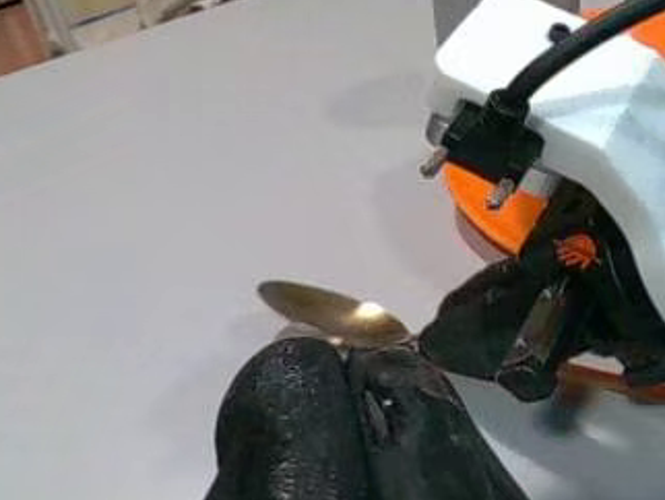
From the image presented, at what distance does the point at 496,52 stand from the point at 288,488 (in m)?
0.158

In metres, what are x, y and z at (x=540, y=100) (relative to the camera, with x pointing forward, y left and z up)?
(0.197, -0.047, 0.034)

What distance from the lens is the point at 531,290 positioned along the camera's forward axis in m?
0.230

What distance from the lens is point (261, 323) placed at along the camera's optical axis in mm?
362

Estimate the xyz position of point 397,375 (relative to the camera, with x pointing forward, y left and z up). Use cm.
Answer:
(8.5, -0.7, -1.3)

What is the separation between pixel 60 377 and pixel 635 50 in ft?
0.864

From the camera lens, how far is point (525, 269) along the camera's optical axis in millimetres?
229

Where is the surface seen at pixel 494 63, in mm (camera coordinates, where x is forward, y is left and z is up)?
(200, -37, 43)

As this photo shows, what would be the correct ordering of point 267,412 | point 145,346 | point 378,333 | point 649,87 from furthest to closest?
point 145,346 > point 378,333 > point 649,87 > point 267,412

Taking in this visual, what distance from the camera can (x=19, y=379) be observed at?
36.4 centimetres

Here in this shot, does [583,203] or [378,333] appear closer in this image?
[583,203]

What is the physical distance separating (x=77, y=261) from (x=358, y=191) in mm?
153

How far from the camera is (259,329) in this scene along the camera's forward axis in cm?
35.8

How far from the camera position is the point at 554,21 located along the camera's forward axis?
0.676 feet

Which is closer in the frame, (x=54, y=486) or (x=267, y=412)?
(x=267, y=412)

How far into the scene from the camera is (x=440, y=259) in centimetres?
37.5

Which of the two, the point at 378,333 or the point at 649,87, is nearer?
the point at 649,87

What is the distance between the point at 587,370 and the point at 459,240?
10.6cm

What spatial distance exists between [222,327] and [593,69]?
0.691ft

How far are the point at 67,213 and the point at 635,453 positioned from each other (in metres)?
0.345

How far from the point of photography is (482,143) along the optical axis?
199 mm

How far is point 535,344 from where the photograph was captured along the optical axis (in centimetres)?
22.1

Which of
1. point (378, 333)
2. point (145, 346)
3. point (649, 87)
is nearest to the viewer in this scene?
point (649, 87)
